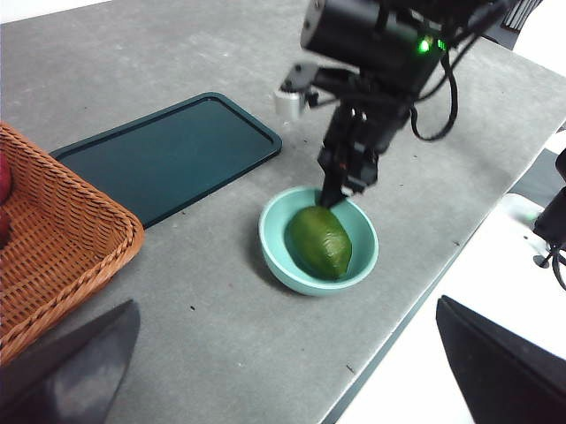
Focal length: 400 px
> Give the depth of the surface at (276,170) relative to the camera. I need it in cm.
Looks like 53.3 cm.
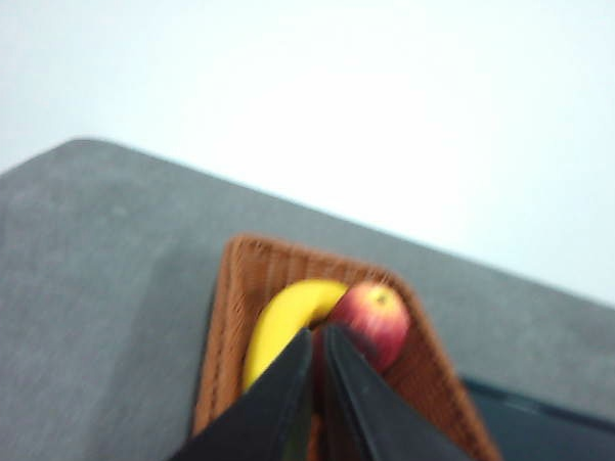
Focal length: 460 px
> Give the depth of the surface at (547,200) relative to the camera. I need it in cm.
Looks like 80.4 cm.
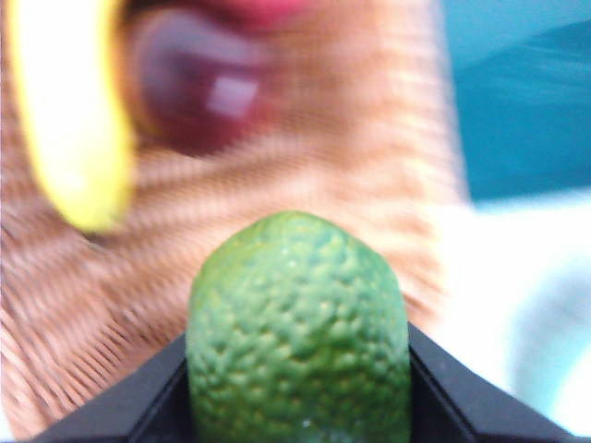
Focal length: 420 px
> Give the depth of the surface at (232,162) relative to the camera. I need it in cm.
Looks like 22.6 cm.
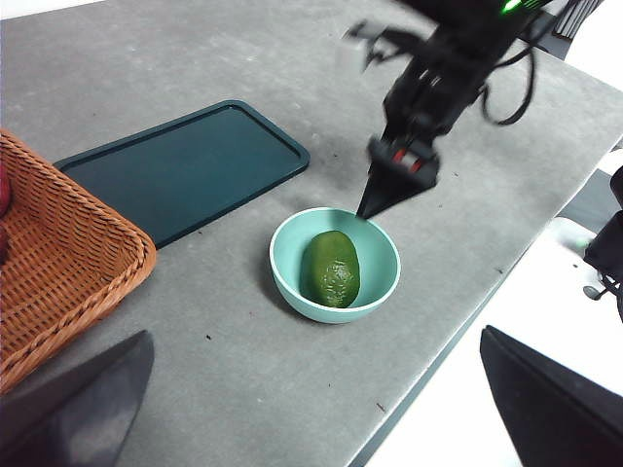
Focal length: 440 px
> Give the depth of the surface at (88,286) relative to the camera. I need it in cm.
Looks like 40.2 cm.
